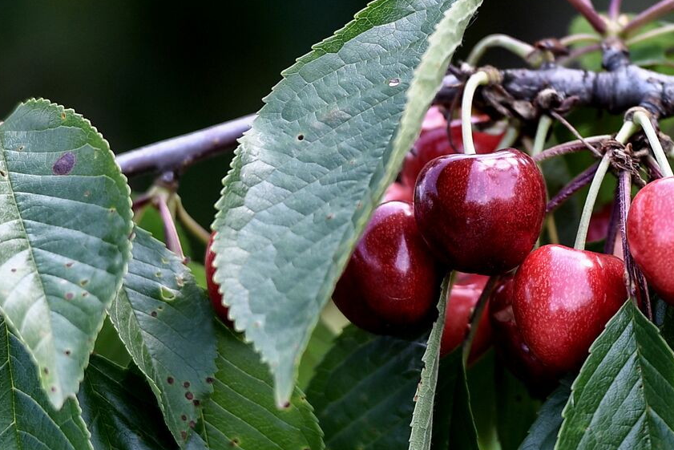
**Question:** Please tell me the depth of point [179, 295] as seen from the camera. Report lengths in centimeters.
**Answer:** Roughly 27.1cm

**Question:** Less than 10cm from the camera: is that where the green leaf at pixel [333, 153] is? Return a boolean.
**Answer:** False

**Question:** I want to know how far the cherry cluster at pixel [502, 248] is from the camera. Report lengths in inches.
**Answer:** Roughly 10.1in

